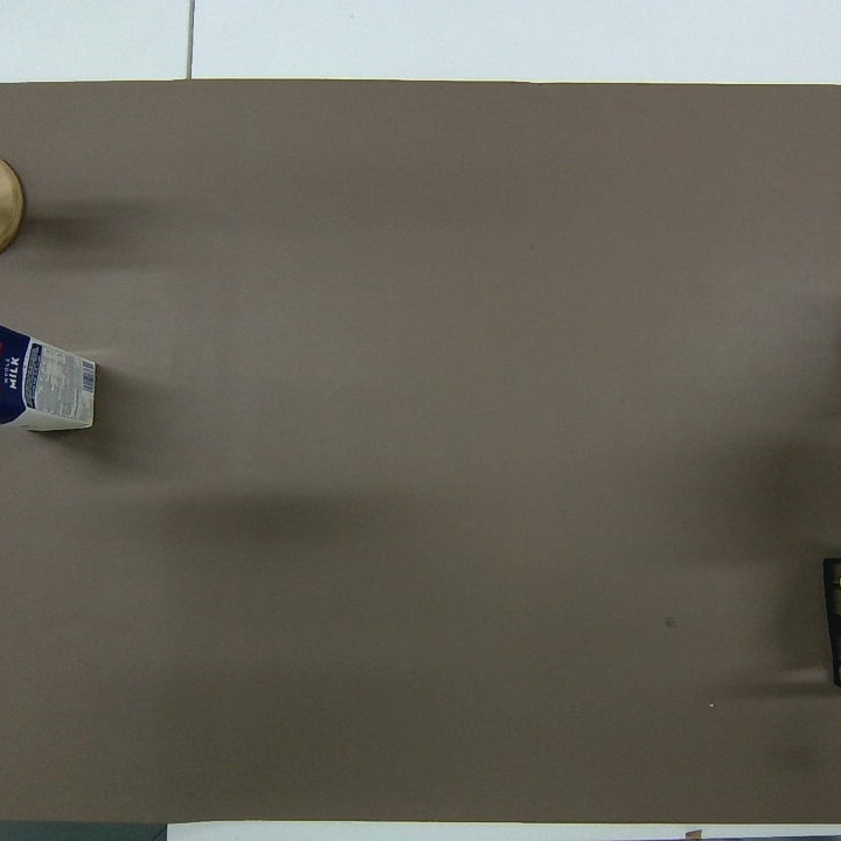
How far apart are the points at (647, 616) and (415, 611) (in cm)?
24.4
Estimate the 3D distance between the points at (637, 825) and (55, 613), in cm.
64.0
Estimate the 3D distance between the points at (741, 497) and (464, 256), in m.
0.396
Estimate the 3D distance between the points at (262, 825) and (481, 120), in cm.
78.0
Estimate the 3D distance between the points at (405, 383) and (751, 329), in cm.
37.9
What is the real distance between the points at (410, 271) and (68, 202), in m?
0.387
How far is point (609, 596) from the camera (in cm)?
83.9
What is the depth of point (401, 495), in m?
0.850
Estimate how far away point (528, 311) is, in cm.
87.3
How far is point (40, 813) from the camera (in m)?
0.807
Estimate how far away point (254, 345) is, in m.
0.871
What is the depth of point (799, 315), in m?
0.874
